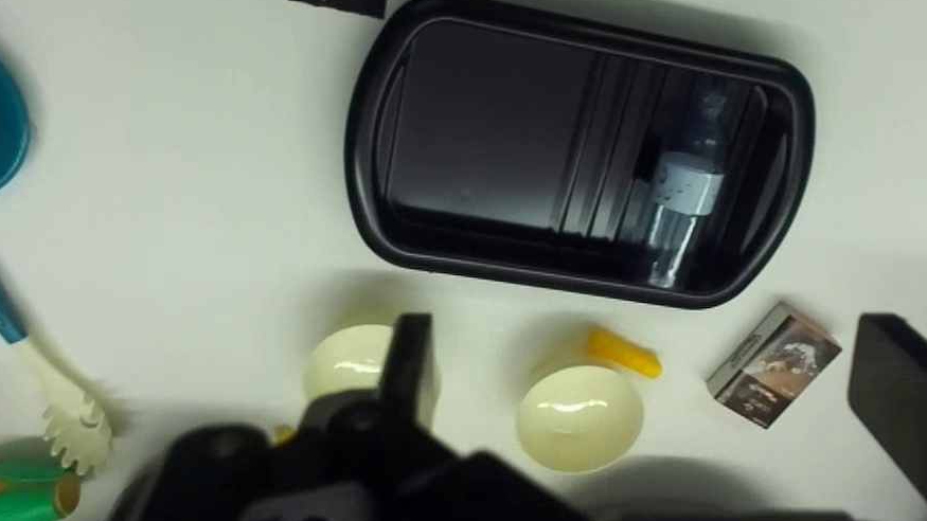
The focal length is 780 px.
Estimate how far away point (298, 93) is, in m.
0.419
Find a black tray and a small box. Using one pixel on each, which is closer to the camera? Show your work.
Black tray: pixel (486, 132), depth ≈ 42.7 cm
Small box: pixel (773, 364), depth ≈ 48.6 cm
Comparison: 42.7 < 48.6
Closer: black tray
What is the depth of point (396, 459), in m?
0.105
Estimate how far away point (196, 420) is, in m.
0.506
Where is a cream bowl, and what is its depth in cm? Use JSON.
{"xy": [581, 418], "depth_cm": 50.5}
